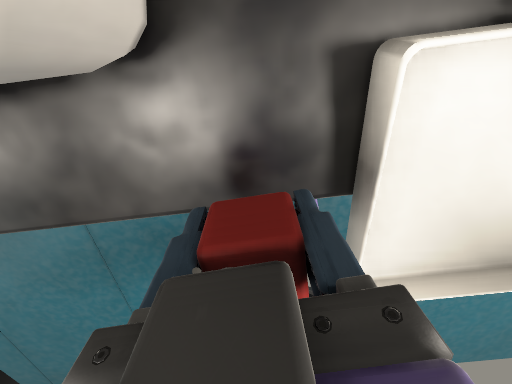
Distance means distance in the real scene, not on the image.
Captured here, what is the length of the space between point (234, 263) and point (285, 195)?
0.171 ft

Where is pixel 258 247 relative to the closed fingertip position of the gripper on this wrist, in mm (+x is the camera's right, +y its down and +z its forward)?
(3, 9, -51)

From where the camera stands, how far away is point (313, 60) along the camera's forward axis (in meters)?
0.160

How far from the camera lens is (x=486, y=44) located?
5.63 inches

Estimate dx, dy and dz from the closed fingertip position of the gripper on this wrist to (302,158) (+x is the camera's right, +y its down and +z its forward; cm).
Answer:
(4.0, -4.3, 3.5)

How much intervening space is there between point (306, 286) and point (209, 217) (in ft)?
0.208

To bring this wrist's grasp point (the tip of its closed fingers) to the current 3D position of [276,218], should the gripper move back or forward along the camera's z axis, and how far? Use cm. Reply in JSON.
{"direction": "back", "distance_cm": 3.7}

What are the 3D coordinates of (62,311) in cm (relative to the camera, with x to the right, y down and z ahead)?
(-133.7, 82.6, 162.4)

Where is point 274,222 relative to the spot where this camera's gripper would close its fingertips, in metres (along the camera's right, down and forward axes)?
(0.011, -0.001, -0.040)

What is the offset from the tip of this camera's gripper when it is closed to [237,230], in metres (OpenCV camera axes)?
(-0.007, 0.003, -0.041)

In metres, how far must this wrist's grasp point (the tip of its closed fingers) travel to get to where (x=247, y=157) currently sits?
0.055

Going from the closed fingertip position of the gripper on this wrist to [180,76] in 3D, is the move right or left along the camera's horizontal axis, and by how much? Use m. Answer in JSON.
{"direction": "left", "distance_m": 0.050}

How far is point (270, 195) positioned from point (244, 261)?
4.7cm

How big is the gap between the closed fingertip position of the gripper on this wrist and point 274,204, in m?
0.029

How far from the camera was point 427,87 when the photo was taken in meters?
0.156

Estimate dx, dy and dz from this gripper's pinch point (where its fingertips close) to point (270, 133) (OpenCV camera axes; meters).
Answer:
(0.013, -0.061, 0.025)

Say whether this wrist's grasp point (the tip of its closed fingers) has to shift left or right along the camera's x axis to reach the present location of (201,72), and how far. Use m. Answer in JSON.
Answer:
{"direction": "left", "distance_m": 0.036}

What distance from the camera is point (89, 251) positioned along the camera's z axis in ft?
4.564

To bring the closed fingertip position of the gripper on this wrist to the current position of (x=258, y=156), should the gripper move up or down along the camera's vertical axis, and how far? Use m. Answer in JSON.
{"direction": "up", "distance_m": 0.045}

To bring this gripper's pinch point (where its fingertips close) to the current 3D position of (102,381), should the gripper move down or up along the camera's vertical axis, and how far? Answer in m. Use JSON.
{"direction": "down", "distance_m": 0.031}
